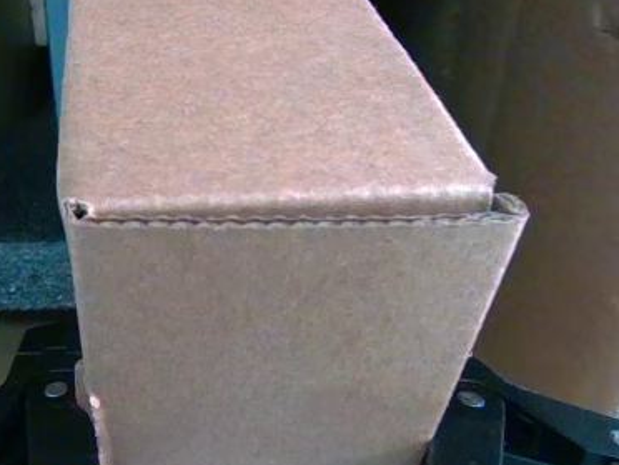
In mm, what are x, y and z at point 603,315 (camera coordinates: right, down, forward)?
(96, 29, 266)

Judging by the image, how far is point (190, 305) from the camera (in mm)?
93

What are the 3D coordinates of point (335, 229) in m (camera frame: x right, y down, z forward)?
(0.003, 0.000, 0.088)

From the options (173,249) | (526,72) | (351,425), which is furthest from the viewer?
(526,72)

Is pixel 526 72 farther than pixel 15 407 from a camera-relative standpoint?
Yes

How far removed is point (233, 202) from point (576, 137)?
0.727ft

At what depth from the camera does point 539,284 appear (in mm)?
307

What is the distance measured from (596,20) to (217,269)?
0.22 metres

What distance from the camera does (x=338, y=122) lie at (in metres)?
0.10

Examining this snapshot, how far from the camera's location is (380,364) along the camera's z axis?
0.11 m

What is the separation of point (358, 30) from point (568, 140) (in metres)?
0.18

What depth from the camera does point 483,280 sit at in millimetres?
98

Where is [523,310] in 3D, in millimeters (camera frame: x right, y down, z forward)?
(86, 33, 323)

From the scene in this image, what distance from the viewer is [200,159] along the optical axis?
0.09m

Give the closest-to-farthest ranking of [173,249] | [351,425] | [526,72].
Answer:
1. [173,249]
2. [351,425]
3. [526,72]

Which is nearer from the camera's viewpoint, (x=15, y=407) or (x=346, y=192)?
(x=346, y=192)

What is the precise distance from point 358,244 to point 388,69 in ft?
0.11

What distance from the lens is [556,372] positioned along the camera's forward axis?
0.30 m

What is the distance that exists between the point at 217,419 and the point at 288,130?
4.4 centimetres

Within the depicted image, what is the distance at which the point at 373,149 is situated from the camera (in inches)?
3.74

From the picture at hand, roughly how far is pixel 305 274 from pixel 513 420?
0.06m

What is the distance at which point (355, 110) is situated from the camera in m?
0.10

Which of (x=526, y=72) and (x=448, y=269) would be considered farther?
(x=526, y=72)
